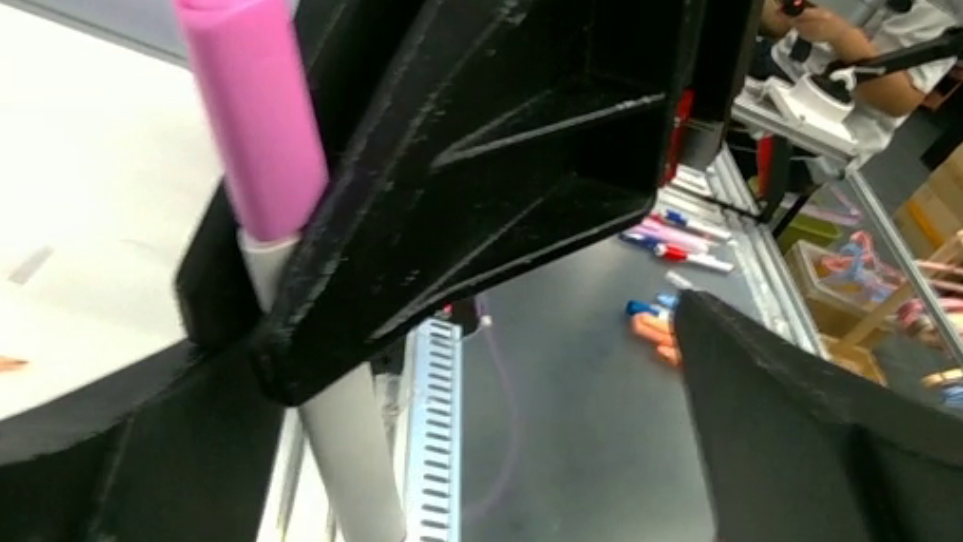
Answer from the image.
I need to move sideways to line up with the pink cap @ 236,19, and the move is 25 millimeters to the left.
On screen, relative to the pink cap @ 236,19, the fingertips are lower.
